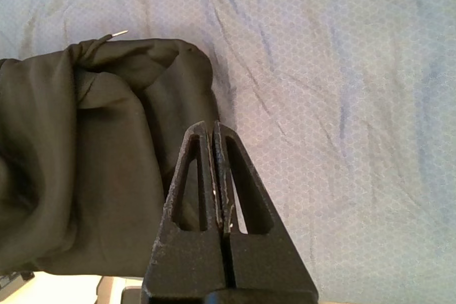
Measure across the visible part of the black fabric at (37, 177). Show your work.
Real size ≈ 25.9 cm
Endpoints: (37, 270), (39, 56)
Size in pixels = √((39 − 37)² + (270 − 56)²) = 214 px
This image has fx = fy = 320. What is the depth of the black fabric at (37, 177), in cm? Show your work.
Distance from the camera = focal length × real size ÷ size in pixels = 320 × 25.9 ÷ 214 = 38.7 cm
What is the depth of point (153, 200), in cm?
34.3
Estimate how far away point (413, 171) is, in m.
0.302
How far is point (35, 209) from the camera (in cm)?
37.2
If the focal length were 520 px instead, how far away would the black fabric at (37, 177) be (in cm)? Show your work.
Distance from the camera = focal length × real size ÷ size in pixels = 520 × 25.9 ÷ 214 = 62.9 cm
